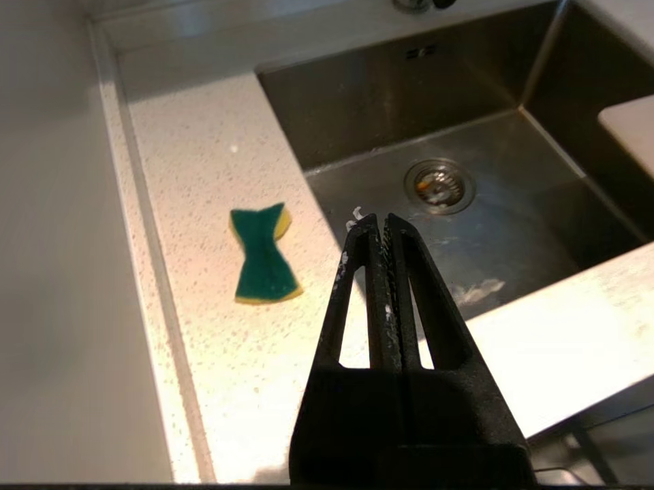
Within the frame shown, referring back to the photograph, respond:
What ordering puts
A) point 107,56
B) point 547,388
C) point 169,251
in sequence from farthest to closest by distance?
1. point 107,56
2. point 169,251
3. point 547,388

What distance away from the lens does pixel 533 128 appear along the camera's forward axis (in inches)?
30.56

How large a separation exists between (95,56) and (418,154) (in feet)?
1.589

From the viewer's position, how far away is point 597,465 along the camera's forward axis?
86.7 cm

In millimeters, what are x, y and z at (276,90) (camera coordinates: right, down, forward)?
(-66, -203, 594)

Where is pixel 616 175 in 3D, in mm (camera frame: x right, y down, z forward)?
(451, -109, 678)

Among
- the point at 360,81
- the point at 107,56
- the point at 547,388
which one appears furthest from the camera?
the point at 360,81

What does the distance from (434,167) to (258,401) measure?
0.523 meters

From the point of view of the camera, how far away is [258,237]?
0.408 m

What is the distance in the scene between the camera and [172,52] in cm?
55.7

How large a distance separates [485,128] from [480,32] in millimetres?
176

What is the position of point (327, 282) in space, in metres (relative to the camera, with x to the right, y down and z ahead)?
(0.001, 0.033, 0.389)

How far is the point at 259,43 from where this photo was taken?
0.575m

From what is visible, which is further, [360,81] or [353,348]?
[360,81]

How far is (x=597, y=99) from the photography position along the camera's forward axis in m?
0.675

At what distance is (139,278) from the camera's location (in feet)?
1.107

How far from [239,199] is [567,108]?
60.4 centimetres

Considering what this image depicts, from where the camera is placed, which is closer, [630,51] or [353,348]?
[353,348]

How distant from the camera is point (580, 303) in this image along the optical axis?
369mm

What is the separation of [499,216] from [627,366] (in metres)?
0.375

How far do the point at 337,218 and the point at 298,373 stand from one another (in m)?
0.366

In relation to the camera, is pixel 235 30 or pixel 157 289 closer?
pixel 157 289

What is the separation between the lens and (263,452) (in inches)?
12.54
